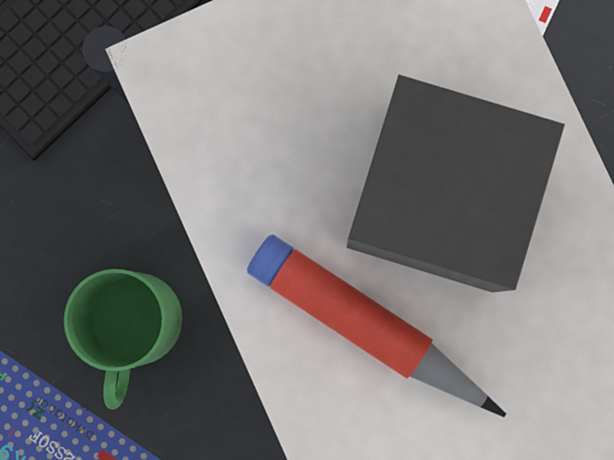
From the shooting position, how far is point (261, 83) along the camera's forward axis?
444 millimetres

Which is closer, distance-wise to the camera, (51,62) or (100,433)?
(51,62)

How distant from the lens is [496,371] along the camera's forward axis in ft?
1.424

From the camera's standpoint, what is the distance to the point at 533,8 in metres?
1.030

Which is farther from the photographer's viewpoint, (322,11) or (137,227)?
(137,227)

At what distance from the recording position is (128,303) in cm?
105.1

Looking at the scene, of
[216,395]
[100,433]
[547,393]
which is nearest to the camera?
[547,393]

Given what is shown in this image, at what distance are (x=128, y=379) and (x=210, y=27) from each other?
63.0 cm

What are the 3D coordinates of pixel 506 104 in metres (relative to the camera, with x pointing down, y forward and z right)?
(-0.049, 0.441, 0.079)

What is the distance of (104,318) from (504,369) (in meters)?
0.673

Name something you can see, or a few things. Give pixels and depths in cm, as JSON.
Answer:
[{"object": "cube", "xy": [455, 185], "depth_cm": 38.0}, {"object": "marker", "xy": [361, 320], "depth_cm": 41.9}]

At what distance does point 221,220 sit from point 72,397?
657 mm

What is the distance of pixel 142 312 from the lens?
3.446 ft

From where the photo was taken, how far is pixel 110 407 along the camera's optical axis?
97.6 cm

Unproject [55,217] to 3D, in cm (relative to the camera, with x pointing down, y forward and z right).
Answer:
(-1.2, 106.3, -23.8)

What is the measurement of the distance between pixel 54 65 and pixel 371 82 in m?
0.674

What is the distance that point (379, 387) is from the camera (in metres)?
0.435

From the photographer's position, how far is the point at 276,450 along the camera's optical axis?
1.042m
